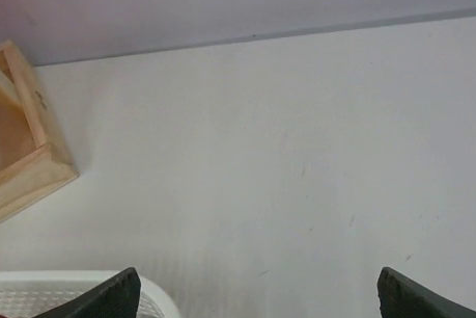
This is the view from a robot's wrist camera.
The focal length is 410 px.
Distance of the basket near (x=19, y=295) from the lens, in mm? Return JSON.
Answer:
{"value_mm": 357}
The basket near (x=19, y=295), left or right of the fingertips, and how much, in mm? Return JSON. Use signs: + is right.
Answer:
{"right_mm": -214}
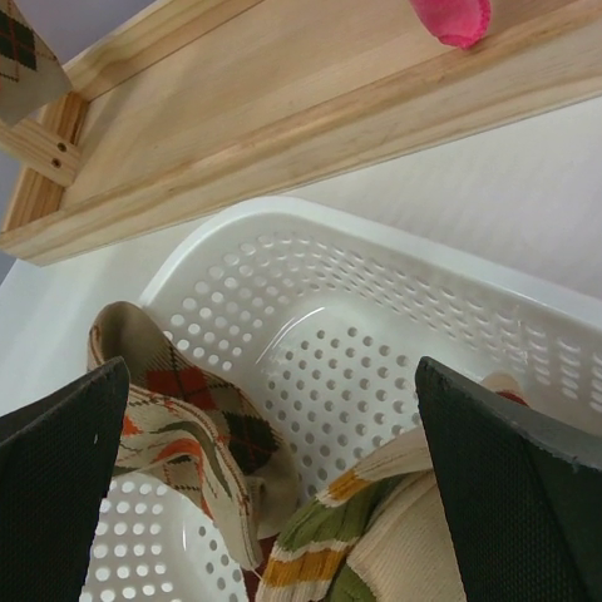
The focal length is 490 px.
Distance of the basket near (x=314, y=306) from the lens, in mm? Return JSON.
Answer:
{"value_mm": 299}
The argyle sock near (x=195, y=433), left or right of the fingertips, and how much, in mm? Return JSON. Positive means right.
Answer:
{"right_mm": -37}
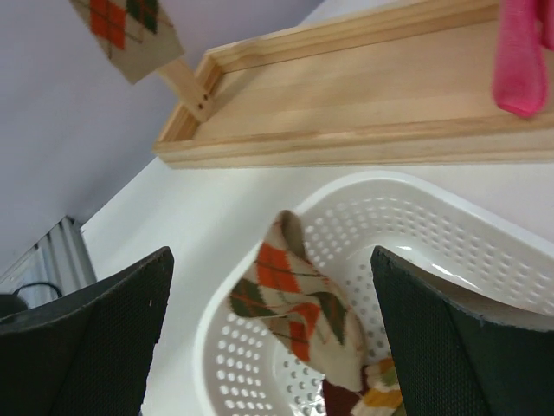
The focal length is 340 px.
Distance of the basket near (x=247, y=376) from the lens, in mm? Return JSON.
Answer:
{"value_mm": 297}
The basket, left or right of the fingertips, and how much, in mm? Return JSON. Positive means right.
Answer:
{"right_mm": -23}
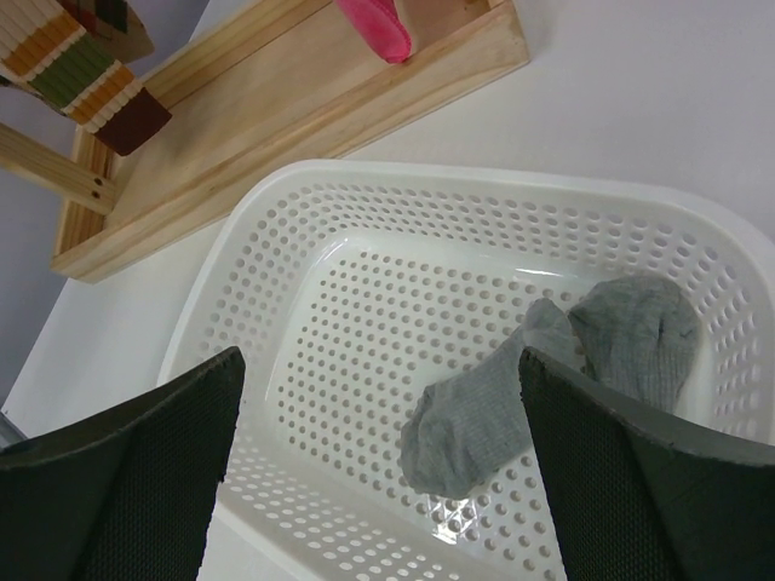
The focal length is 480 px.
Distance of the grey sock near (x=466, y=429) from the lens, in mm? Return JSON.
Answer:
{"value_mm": 287}
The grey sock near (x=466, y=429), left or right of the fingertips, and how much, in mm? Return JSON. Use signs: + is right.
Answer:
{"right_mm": 52}
